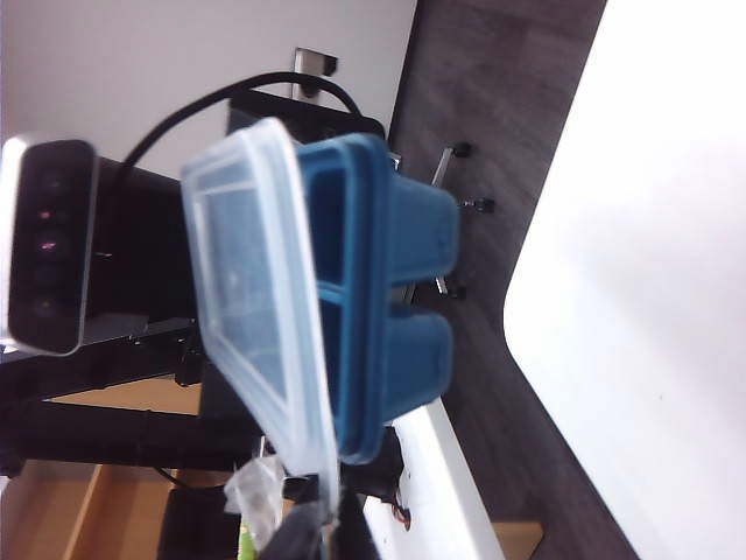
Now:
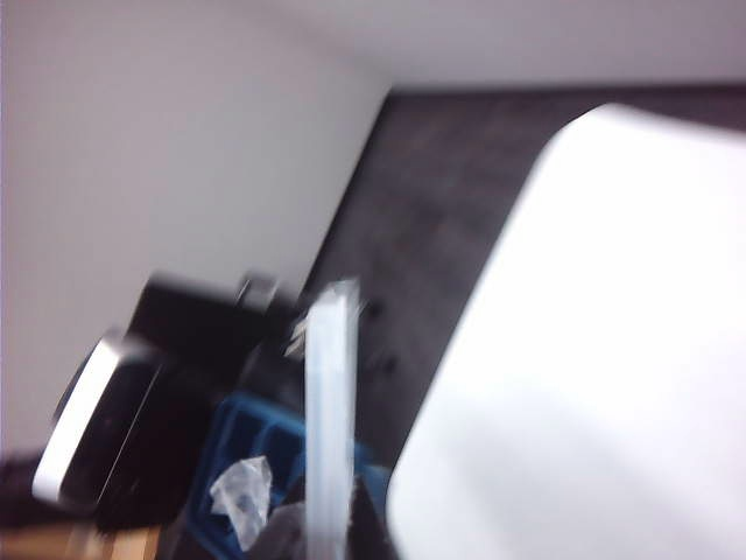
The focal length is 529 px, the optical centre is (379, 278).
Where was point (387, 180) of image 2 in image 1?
[457, 0]
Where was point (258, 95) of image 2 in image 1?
out of view
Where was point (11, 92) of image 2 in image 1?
out of view
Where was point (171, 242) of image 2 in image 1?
hidden
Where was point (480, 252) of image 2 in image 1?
[579, 56]
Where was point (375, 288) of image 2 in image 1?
[462, 129]
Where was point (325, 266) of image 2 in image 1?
[405, 119]
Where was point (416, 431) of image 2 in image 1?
[523, 252]
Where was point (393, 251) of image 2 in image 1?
[475, 82]
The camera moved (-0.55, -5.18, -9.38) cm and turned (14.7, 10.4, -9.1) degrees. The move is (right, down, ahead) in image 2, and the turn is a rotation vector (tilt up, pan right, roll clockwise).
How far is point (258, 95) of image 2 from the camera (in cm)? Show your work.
In image 1: out of view, so can't triangulate
Depth ≈ 262.2 cm
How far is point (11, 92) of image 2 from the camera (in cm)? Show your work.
In image 1: out of view, so can't triangulate
Depth ≈ 218.2 cm
